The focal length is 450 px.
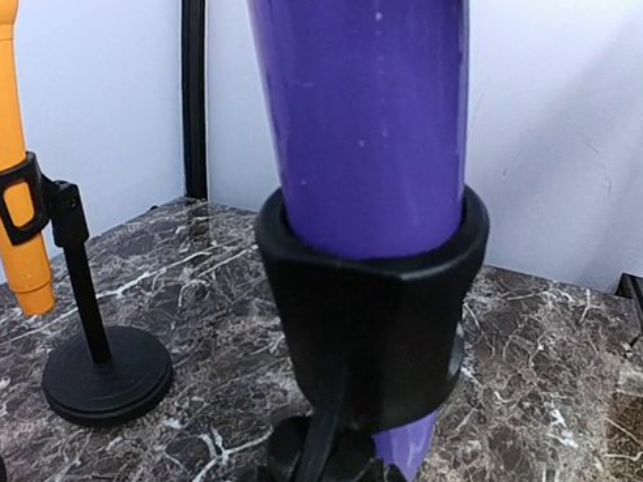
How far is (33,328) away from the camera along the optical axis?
1.243 ft

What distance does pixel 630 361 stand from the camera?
0.370 meters

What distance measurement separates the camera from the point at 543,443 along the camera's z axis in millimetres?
286

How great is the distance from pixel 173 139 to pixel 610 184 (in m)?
0.691

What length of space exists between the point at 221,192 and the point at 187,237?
9.07 inches

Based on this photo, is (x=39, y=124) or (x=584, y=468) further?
(x=39, y=124)

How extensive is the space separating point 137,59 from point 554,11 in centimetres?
59.8

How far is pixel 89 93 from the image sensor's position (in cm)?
55.1

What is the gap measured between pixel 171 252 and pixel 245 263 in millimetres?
99

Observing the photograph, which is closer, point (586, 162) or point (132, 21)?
point (586, 162)

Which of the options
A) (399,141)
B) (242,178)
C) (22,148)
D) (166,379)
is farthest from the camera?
(242,178)

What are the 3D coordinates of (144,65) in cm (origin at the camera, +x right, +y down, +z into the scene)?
(-27.7, -27.7, 63.2)

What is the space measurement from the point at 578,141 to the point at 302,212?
1.880 ft

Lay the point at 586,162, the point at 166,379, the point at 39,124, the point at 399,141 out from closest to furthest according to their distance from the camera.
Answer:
1. the point at 399,141
2. the point at 166,379
3. the point at 39,124
4. the point at 586,162

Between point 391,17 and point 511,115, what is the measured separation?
0.567 meters

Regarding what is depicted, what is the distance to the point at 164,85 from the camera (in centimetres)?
68.2

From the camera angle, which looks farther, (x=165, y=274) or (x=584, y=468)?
(x=165, y=274)

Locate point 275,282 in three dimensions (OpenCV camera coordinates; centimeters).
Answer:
(-0.8, 0.8, 8.2)

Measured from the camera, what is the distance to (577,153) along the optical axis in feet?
1.717

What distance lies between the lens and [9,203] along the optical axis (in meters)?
0.211

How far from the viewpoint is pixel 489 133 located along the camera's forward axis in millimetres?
569

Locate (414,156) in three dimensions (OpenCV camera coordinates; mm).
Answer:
(14, -13, 65)

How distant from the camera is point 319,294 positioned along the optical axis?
0.250 ft
